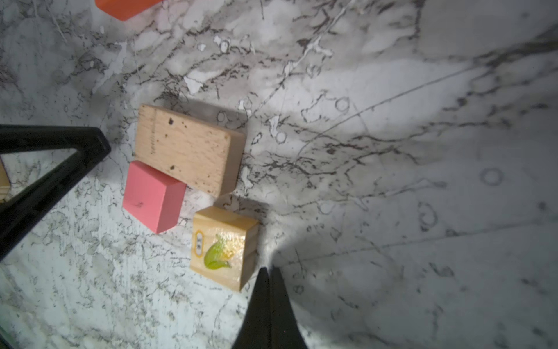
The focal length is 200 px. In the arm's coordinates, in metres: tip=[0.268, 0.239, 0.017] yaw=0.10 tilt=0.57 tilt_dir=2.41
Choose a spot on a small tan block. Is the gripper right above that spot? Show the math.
Small tan block: at (225, 231)
Where the gripper would land: (272, 273)
Gap right in the picture ≈ -0.017 m
Gap up in the picture ≈ 0.023 m
Picture right, in the arm's axes = (cos(yaw), sin(yaw)) = (cos(0.10), sin(0.10)) = (0.995, 0.100)
Picture up, in the arm's axes = (-sin(yaw), cos(yaw)) = (-0.100, 0.995)
Move = gap right × picture right + gap up × picture up = -0.017 × (0.995, 0.100) + 0.023 × (-0.100, 0.995) = (-0.019, 0.021) m
Target = tip + move = (0.268, 0.239) + (-0.019, 0.021) = (0.249, 0.260) m
Length of the move = √((-0.019)² + 0.021²) = 0.028 m
Lined up (within 0.02 m)? 0.028 ≥ 0.02, so no
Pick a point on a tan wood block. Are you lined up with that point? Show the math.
Tan wood block: at (194, 150)
Where the gripper would land: (272, 273)
Gap right in the picture ≈ -0.032 m
Gap up in the picture ≈ 0.058 m
Picture right, in the arm's axes = (cos(yaw), sin(yaw)) = (cos(0.10), sin(0.10)) = (0.995, 0.100)
Picture up, in the arm's axes = (-sin(yaw), cos(yaw)) = (-0.100, 0.995)
Move = gap right × picture right + gap up × picture up = -0.032 × (0.995, 0.100) + 0.058 × (-0.100, 0.995) = (-0.038, 0.055) m
Target = tip + move = (0.268, 0.239) + (-0.038, 0.055) = (0.230, 0.294) m
Length of the move = √((-0.038)² + 0.055²) = 0.067 m
Lined up (within 0.02 m)? 0.067 ≥ 0.02, so no
